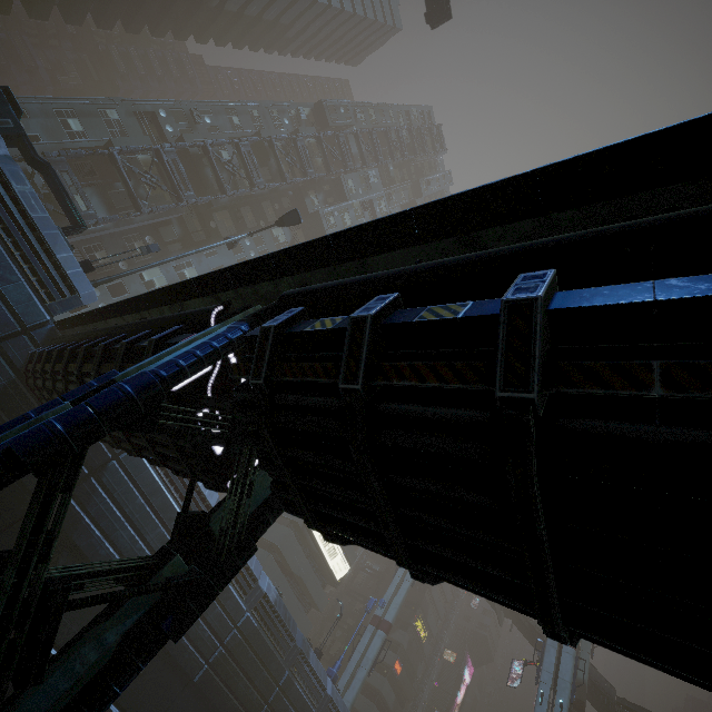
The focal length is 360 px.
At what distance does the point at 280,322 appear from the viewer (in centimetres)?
399

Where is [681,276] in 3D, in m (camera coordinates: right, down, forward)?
(2.11, -0.52, 2.31)

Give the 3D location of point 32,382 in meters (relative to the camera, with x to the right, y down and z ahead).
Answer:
(-10.72, 0.87, 11.80)

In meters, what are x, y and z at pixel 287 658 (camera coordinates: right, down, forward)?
(-4.41, 19.46, 22.94)

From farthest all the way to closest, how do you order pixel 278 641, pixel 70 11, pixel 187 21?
pixel 187 21 > pixel 70 11 > pixel 278 641

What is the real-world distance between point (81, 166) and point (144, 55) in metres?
46.2

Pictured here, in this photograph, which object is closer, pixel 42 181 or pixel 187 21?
pixel 42 181

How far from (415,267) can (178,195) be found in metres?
32.1

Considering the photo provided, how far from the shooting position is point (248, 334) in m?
4.48

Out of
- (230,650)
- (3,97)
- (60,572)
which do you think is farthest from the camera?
(230,650)

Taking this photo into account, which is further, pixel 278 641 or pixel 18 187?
pixel 278 641

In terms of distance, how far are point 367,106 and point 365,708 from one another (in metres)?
82.4

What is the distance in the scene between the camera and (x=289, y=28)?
49.8 metres

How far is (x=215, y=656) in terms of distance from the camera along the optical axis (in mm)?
18703

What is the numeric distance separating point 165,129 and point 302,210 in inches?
610

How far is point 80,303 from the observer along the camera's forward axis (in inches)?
581

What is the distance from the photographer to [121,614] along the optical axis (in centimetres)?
447

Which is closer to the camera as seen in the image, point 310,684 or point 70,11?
point 310,684

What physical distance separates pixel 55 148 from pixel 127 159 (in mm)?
4312

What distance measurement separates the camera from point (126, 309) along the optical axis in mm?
9641

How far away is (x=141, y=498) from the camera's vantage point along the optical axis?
16172 millimetres

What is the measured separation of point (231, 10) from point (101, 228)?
116 ft

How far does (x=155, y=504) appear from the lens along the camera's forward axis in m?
16.5
